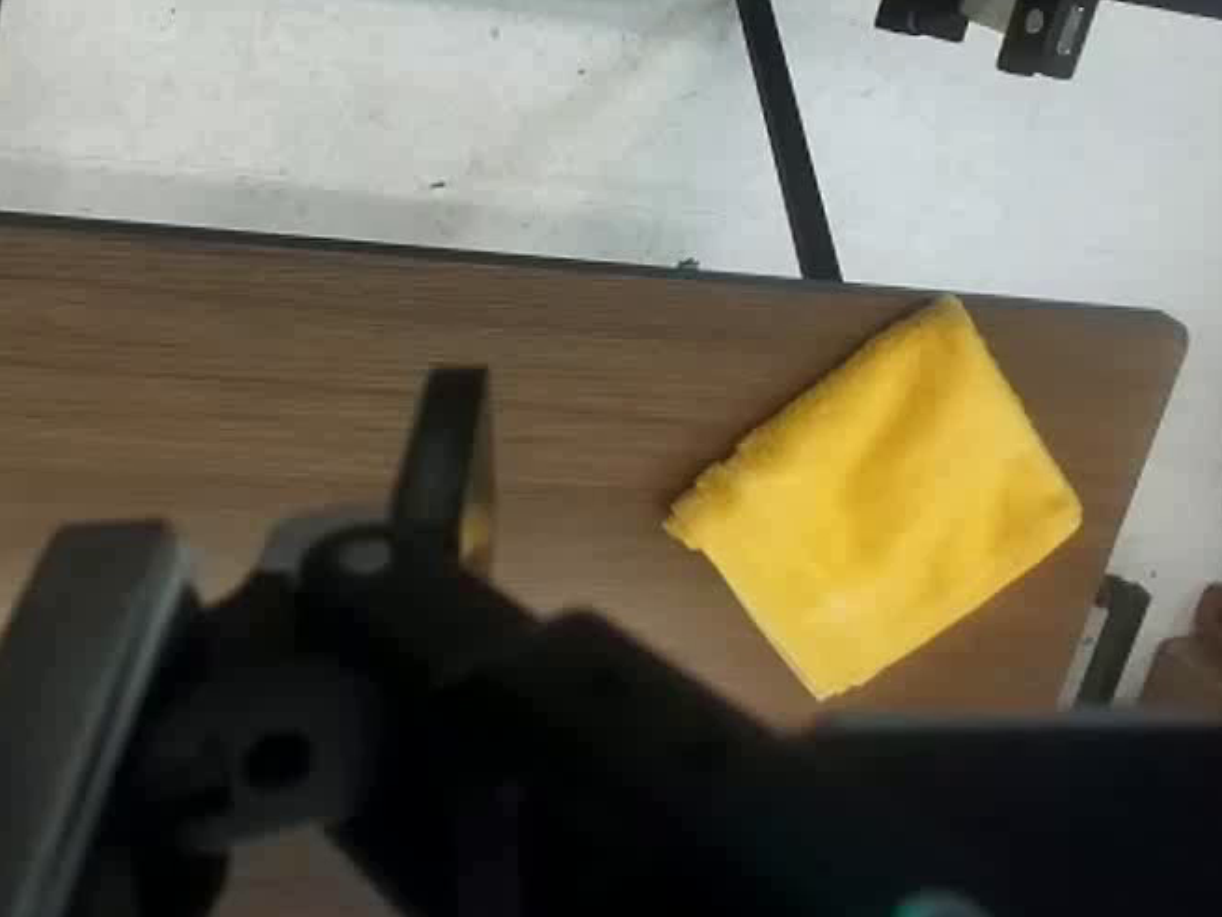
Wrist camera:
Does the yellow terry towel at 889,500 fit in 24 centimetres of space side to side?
yes
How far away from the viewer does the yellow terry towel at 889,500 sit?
68.6 centimetres
